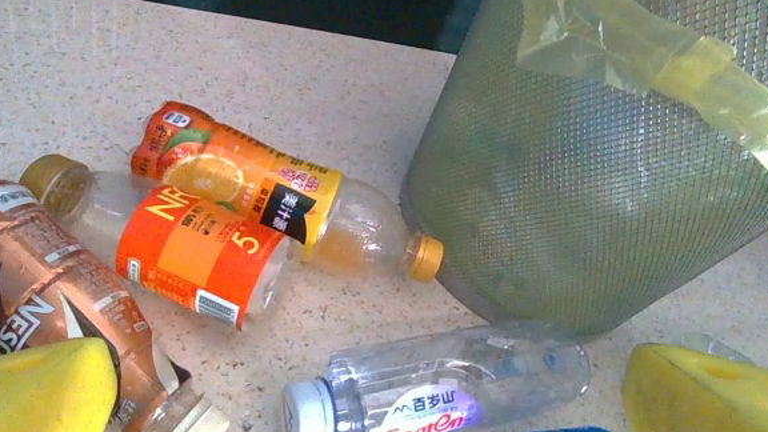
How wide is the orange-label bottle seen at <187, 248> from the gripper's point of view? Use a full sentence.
The orange-label bottle seen at <187, 248> has a width of 7.5 centimetres.
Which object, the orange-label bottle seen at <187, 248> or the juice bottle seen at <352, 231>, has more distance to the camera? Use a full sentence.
Comparing the orange-label bottle seen at <187, 248> with the juice bottle seen at <352, 231>, the object at greater depth is the juice bottle.
